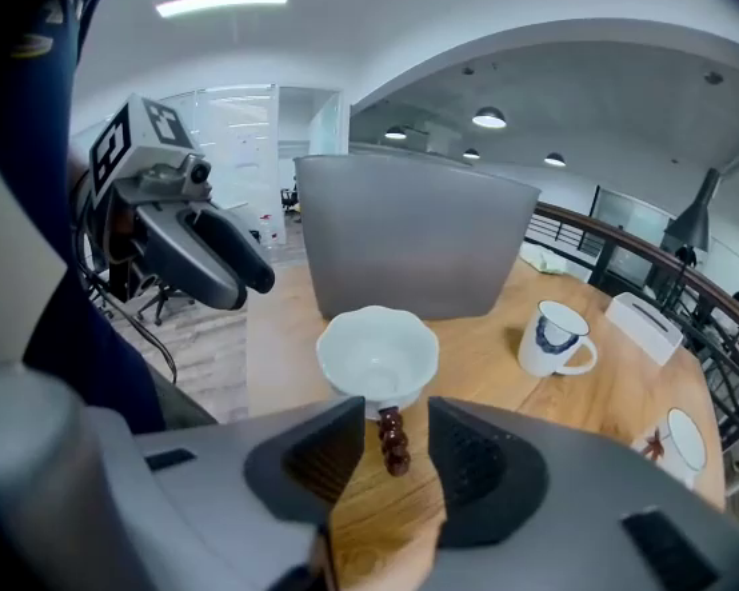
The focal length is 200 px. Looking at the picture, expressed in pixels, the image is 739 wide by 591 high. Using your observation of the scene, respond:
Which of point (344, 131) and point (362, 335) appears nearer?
point (362, 335)

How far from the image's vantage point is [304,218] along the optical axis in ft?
0.783

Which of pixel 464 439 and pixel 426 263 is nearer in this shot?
pixel 464 439

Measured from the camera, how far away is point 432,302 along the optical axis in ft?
1.017

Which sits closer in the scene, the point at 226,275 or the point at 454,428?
the point at 454,428

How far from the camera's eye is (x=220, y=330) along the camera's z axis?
1.382 metres

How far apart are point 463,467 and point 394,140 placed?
6317 millimetres

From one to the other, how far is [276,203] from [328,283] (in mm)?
3100

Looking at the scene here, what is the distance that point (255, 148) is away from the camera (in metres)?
2.268

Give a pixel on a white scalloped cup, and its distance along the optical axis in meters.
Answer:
[376, 350], 0.207 meters

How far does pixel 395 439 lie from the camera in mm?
120

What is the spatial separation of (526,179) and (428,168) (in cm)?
683.6

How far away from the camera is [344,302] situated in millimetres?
302

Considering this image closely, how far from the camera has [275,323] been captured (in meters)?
0.326

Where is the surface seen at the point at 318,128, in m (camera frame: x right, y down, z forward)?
(-1.082, -3.219, 3.250)

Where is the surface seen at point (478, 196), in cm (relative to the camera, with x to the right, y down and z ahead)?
(13.4, -12.6, 21.5)

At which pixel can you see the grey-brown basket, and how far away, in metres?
[414,239], 0.248 metres

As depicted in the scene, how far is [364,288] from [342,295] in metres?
0.035

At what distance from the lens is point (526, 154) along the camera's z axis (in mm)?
3782
